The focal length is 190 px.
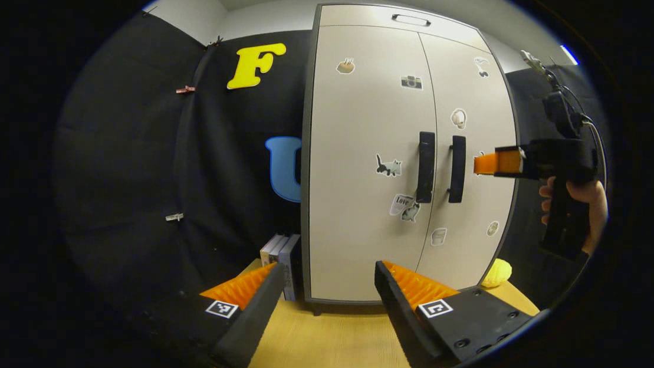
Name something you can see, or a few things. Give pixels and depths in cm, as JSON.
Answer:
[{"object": "tall beige shoe cabinet", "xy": [365, 156], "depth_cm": 33.3}]

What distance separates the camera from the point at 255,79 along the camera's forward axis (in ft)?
2.403

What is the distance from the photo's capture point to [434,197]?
32.2cm

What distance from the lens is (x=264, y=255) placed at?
1.662 ft

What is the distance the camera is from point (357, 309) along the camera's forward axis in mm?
494

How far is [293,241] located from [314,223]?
27.7 centimetres

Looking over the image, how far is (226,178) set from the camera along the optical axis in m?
0.814

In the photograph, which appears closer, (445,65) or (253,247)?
(445,65)

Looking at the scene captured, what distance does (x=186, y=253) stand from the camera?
0.783 m

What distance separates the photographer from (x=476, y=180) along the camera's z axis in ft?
0.994

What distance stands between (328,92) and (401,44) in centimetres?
21.6

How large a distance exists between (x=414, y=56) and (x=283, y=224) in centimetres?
82.5

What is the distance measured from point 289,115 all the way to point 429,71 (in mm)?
592

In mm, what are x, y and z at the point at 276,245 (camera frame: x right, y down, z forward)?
(-160, 220, 566)

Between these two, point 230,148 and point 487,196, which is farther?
point 230,148

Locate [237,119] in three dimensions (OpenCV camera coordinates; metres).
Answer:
(-0.416, -0.334, 0.771)

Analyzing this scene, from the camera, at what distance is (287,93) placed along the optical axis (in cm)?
73.0

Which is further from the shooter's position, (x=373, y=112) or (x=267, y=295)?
(x=373, y=112)
